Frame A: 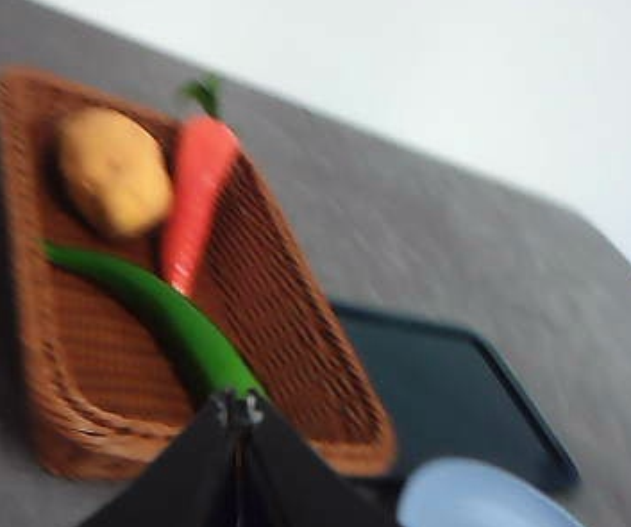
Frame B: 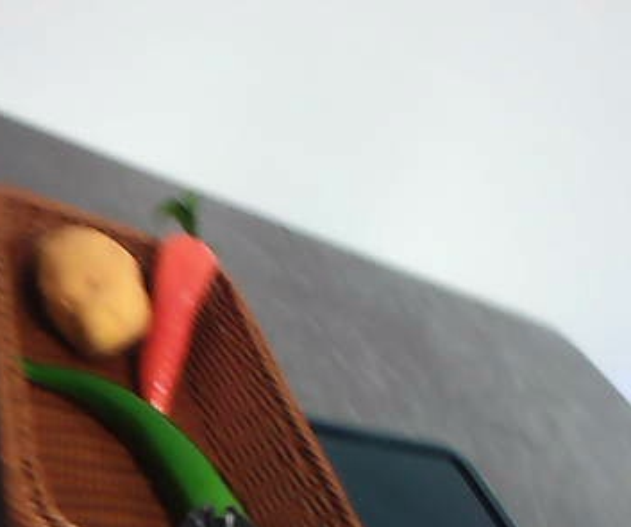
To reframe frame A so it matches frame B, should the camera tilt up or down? Up
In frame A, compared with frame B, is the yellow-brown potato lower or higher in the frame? Higher
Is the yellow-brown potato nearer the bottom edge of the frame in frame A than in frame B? No
